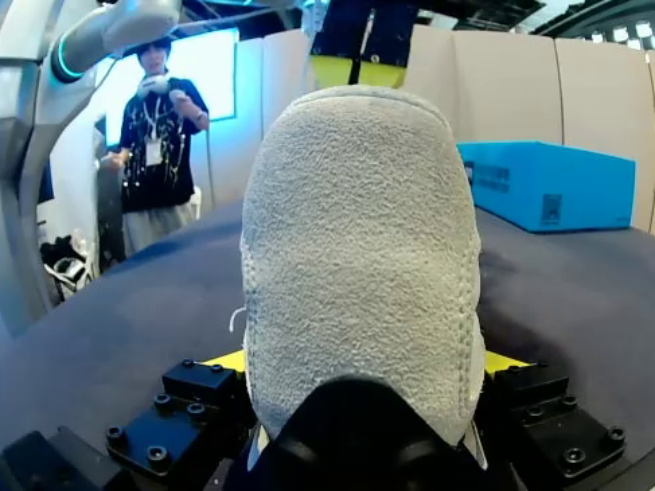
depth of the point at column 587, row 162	0.298 meters.
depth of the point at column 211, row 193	1.754 meters.
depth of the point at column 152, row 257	0.374 meters.
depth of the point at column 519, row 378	0.064 meters.
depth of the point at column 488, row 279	0.233 meters.
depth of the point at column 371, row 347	0.064 meters.
